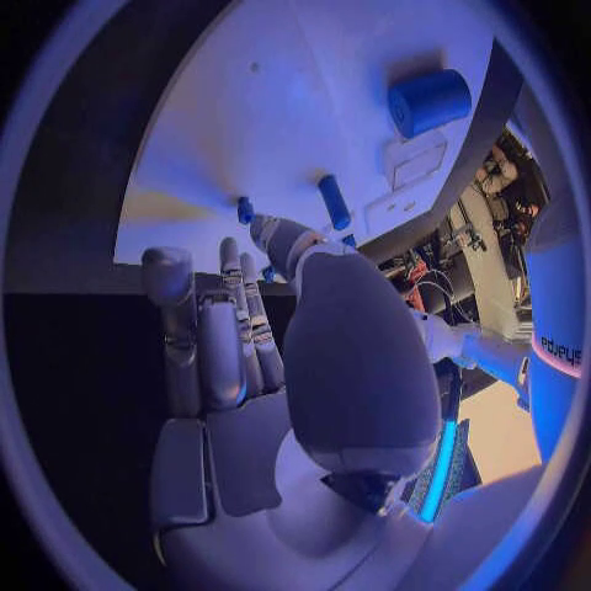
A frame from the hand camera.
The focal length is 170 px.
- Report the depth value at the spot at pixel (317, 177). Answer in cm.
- The camera is 14.0 cm from the spot at pixel (317, 177).
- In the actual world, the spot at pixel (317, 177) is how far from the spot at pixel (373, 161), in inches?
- Around 2.5 in, point to point.
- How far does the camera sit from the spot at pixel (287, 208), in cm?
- Depth: 16.7 cm.
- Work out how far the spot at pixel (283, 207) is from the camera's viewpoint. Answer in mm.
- Approximately 164 mm.
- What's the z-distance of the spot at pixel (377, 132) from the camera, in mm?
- The spot at pixel (377, 132) sits about 104 mm away.
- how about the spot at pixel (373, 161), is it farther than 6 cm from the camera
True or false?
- True
